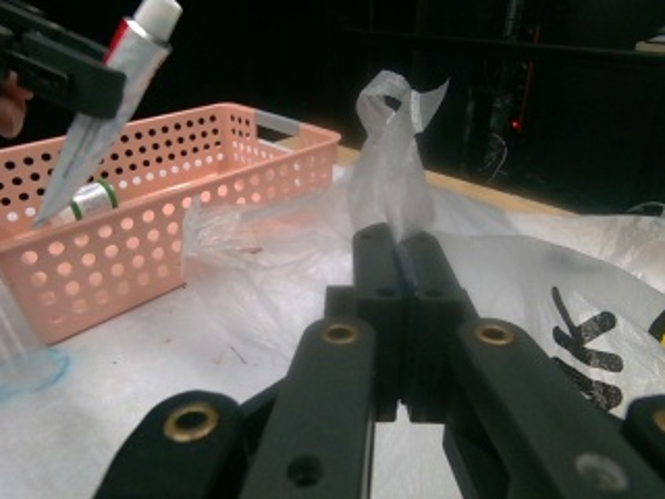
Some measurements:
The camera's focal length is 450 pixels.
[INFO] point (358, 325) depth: 7 cm.
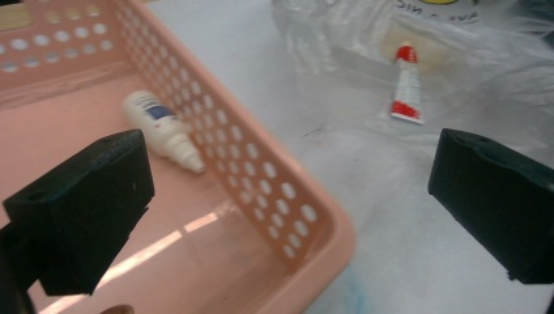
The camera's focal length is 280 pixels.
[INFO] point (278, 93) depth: 29 cm.
